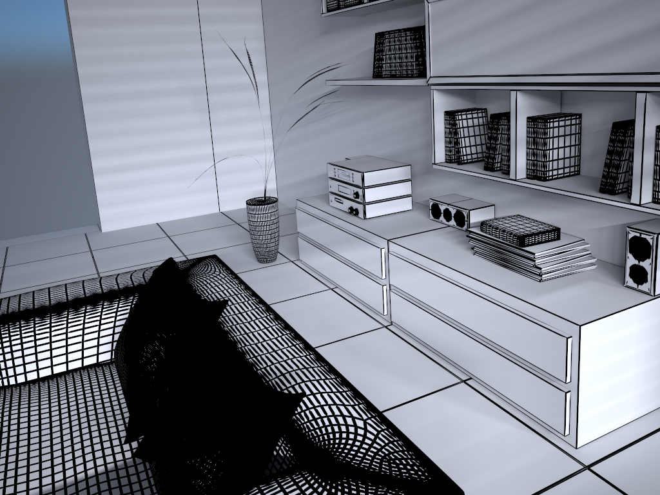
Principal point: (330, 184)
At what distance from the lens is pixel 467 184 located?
3.06 meters

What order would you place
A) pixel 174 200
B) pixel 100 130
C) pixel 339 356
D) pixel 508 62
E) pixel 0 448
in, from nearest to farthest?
pixel 0 448 < pixel 508 62 < pixel 339 356 < pixel 100 130 < pixel 174 200

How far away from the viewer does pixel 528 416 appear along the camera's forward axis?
6.88ft

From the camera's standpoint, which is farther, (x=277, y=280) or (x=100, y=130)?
(x=100, y=130)

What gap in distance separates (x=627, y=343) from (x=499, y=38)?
123 centimetres

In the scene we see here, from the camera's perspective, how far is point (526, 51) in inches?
85.6

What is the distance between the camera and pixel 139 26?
4873 mm

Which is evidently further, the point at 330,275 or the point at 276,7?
the point at 276,7

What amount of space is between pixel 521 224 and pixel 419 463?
1486 mm

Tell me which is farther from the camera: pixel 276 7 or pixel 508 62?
pixel 276 7

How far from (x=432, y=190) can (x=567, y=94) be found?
112 cm

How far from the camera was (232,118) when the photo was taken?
5370 mm

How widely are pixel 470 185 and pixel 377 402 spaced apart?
1.30 m

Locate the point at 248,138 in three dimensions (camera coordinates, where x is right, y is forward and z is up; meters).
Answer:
(-0.79, 5.47, 0.44)

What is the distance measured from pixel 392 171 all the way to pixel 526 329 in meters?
1.38

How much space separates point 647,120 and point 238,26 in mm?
4113

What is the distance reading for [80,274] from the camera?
3.96 metres

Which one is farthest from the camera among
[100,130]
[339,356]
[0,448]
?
[100,130]

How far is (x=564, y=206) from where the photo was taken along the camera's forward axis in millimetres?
2503

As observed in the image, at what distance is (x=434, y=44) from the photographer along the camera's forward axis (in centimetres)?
267

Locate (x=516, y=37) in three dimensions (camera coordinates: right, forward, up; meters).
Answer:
(0.73, 2.21, 0.57)

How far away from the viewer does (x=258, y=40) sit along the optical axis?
5.37 metres

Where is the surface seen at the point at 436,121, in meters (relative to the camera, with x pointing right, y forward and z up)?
(0.52, 2.79, 0.31)
